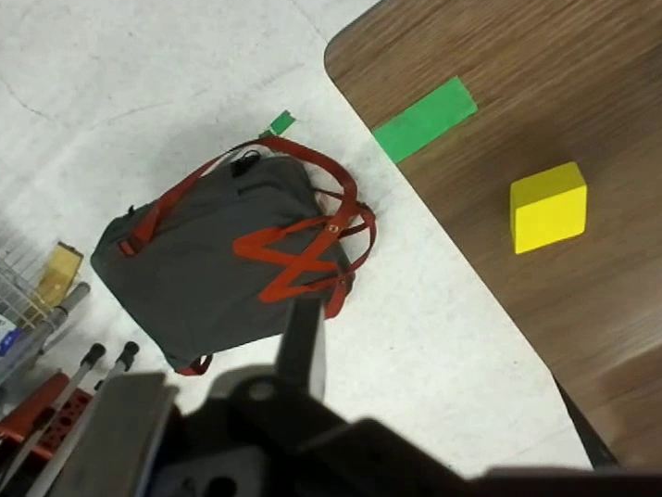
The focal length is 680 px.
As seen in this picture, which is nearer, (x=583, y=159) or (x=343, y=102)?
(x=583, y=159)

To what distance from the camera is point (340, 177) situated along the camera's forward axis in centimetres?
113.1

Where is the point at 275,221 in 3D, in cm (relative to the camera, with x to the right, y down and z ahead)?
(-8.2, -4.1, 103.7)

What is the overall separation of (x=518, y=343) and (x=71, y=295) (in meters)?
0.824

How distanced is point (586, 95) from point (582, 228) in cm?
7.5

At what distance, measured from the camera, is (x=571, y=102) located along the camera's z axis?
0.372 metres

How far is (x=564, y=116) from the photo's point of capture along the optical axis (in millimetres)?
376

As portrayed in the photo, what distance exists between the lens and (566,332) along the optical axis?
436mm

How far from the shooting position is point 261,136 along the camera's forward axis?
1.143m

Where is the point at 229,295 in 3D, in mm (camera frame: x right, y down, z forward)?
(-159, 74, 1090)

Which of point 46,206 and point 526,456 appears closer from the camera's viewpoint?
point 46,206

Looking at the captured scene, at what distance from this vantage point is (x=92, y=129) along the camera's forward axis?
3.912 ft

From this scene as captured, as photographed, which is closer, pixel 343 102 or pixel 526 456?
pixel 343 102

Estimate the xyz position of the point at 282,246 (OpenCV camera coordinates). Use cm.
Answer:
(-7.2, -0.4, 105.3)

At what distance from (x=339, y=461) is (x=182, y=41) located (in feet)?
3.601

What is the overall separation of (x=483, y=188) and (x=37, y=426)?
3.519 feet

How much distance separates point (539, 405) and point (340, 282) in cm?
50.4

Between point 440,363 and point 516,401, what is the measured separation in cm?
17.0

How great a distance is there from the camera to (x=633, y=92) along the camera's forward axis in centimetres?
36.3

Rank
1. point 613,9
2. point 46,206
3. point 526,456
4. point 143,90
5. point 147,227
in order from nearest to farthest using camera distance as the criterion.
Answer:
point 613,9 < point 147,227 < point 143,90 < point 46,206 < point 526,456

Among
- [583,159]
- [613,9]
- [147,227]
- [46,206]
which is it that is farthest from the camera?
[46,206]

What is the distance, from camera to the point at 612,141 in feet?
1.236

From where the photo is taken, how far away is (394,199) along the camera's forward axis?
1.158 metres
